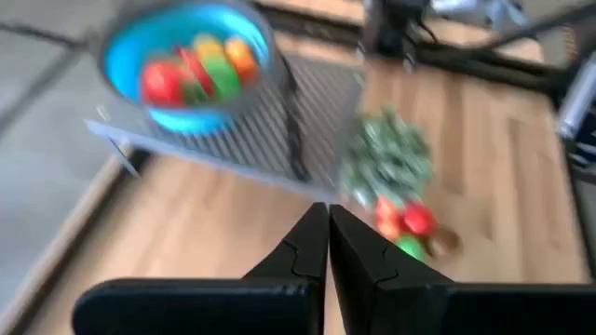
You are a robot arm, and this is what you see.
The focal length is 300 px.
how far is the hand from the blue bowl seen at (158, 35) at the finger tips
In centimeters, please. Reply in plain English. Approximately 39cm.
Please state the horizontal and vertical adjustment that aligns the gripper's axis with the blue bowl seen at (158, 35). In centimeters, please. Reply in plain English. The gripper should go 19cm to the left and 9cm up.
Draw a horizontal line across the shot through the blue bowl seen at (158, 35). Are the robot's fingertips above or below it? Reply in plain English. In the shot, the robot's fingertips are below the blue bowl seen at (158, 35).
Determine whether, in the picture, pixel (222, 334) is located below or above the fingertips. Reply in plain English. In the picture, pixel (222, 334) is below the fingertips.
